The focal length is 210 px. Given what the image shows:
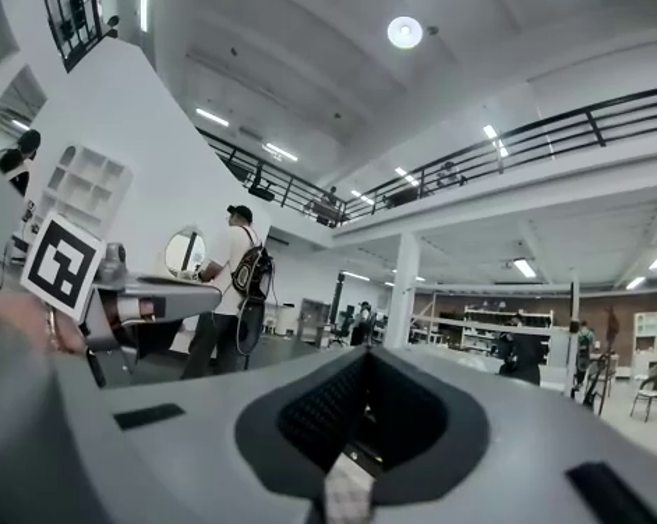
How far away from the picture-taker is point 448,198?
2.34m

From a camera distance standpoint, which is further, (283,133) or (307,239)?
(283,133)

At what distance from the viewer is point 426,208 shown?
2.66 meters

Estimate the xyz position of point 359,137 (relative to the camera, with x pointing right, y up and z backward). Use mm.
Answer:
(844, 3937, -5911)

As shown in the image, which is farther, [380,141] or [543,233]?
[380,141]

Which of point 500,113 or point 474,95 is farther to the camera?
point 500,113

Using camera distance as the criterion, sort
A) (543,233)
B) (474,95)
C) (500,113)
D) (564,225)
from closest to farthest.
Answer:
(564,225)
(543,233)
(474,95)
(500,113)

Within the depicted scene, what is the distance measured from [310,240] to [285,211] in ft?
2.89

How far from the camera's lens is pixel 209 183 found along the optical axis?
8.638ft

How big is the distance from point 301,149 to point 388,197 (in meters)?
4.89

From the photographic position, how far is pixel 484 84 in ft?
7.64

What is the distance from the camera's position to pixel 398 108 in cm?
443.7

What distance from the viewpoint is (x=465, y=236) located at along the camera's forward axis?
322.9 cm

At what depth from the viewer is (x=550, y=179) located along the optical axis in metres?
1.28

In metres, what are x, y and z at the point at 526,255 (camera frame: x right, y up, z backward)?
(3.879, 0.043, -3.025)

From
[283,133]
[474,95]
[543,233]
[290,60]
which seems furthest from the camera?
[283,133]

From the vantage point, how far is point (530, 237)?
2139mm

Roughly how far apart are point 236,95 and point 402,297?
24.840ft

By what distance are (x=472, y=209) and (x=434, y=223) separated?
0.57 meters

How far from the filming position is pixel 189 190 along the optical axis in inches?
97.47

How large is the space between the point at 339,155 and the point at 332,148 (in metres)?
0.36

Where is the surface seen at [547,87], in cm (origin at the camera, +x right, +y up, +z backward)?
(319.6, 268.4, -143.4)

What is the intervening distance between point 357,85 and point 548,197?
17.415ft
